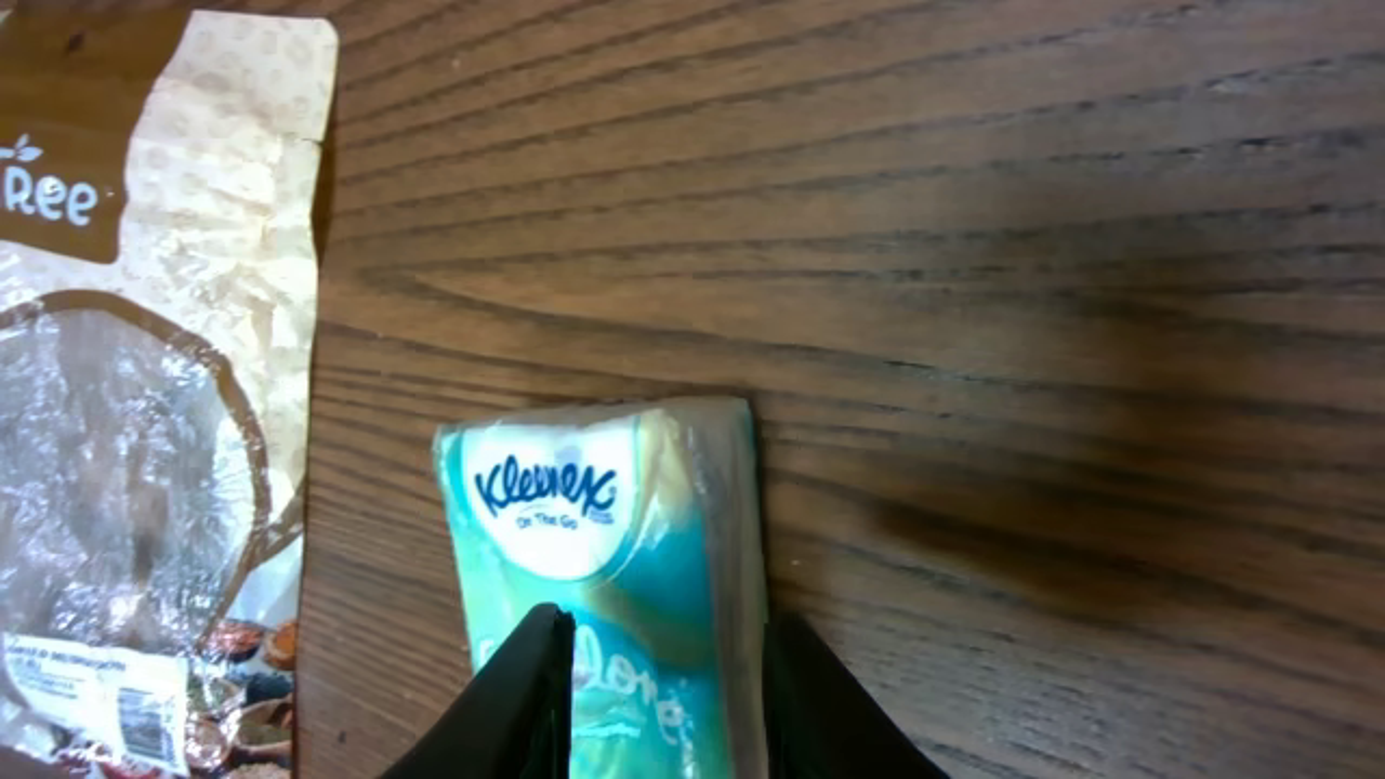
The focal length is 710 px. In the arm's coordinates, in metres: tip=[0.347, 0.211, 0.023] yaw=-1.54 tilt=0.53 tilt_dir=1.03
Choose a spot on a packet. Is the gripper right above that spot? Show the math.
Packet: at (598, 496)
Where the gripper would land: (701, 627)
Offset right in the picture ≈ -0.014 m
Offset up in the picture ≈ 0.017 m
Picture right, in the arm's axes = (cos(yaw), sin(yaw)) = (cos(-1.54), sin(-1.54)) = (0.031, -1.000)
Picture up, in the arm's axes = (-sin(yaw), cos(yaw)) = (1.000, 0.031)
Move = offset right × picture right + offset up × picture up = -0.014 × (0.031, -1.000) + 0.017 × (1.000, 0.031) = (0.017, 0.015) m
New position = tip + move = (0.347, 0.211) + (0.017, 0.015) = (0.364, 0.226) m
Distance to move = √(0.017² + 0.015²) = 0.023 m
Lined up (within 0.02 m)? 0.023 ≥ 0.02, so no
